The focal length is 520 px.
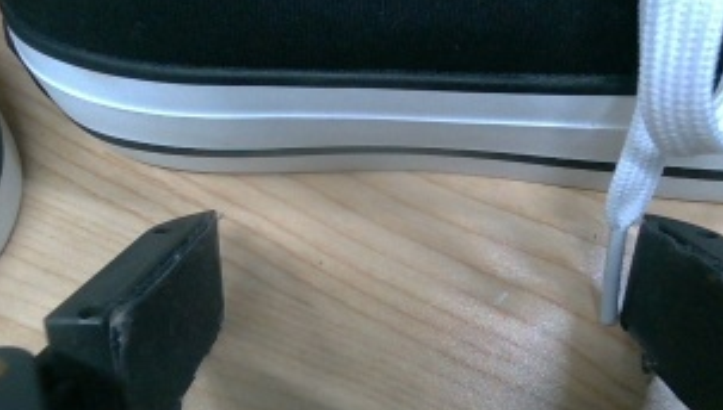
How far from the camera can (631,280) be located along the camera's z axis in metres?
0.086

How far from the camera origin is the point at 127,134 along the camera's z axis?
103 millimetres

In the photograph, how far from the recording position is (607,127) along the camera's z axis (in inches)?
3.71

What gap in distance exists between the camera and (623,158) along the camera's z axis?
0.285 ft

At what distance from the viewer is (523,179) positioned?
4.56 inches

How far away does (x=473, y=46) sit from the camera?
0.287ft

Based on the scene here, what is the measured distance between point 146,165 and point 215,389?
0.055m

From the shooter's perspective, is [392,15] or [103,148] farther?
[103,148]

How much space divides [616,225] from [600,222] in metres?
0.029

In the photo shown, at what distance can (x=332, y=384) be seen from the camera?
9.6cm

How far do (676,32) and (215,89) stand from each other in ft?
0.236

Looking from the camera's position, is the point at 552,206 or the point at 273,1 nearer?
the point at 273,1

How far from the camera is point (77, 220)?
0.376 ft

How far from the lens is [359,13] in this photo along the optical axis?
0.084 meters

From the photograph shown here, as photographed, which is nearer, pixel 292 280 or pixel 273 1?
pixel 273 1

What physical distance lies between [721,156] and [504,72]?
0.047 meters

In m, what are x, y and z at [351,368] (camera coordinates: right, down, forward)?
(-0.002, 0.031, 0.097)

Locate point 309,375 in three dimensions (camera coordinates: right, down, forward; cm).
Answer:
(-1.0, 3.2, 9.7)

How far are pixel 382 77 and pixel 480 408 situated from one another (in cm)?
6.2

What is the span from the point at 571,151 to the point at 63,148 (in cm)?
11.4

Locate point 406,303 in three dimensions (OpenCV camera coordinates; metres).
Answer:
(0.009, 0.020, 0.103)
